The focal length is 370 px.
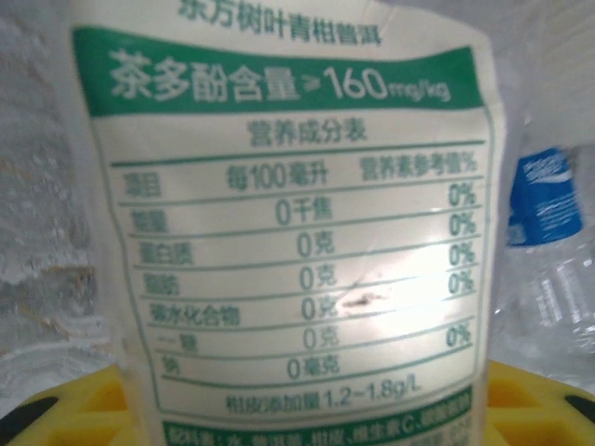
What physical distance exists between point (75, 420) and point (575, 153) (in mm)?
500

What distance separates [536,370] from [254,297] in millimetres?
382

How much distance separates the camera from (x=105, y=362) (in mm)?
180

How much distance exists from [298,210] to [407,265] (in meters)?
0.018

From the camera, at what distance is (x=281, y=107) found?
51 mm

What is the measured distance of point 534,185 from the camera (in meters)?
0.275

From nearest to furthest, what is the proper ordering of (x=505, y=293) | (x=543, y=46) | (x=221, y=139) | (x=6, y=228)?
(x=221, y=139)
(x=6, y=228)
(x=543, y=46)
(x=505, y=293)

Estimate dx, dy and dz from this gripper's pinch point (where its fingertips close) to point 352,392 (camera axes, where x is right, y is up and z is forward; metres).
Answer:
(0.006, 0.011, -0.042)

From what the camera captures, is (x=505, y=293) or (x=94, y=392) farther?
(x=505, y=293)

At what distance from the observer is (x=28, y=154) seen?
0.575 ft

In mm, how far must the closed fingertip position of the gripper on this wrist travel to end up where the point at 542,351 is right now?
346

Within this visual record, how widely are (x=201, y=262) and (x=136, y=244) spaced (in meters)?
0.010

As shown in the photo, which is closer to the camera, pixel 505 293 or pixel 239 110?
pixel 239 110

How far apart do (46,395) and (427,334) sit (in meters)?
0.067

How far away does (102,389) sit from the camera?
0.227ft

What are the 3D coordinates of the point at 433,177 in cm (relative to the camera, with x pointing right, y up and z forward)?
(2.1, 0.7, 5.7)

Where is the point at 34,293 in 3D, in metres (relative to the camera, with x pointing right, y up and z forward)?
(-0.127, -0.033, 0.171)

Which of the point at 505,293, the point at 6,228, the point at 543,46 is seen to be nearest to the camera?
the point at 6,228

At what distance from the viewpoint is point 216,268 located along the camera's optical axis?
0.162 ft

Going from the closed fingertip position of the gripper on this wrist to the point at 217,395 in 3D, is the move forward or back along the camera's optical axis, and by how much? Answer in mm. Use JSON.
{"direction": "back", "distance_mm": 42}

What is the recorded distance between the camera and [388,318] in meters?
0.053

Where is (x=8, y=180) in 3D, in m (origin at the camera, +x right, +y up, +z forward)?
(-0.139, 0.020, 0.171)

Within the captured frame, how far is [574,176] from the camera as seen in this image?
39.9 cm

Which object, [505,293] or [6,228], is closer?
[6,228]

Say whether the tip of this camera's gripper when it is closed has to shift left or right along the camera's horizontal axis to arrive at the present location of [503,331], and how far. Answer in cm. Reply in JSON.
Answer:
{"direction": "right", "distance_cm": 17.6}

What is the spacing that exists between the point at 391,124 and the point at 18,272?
0.189m

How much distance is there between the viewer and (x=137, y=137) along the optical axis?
0.158ft
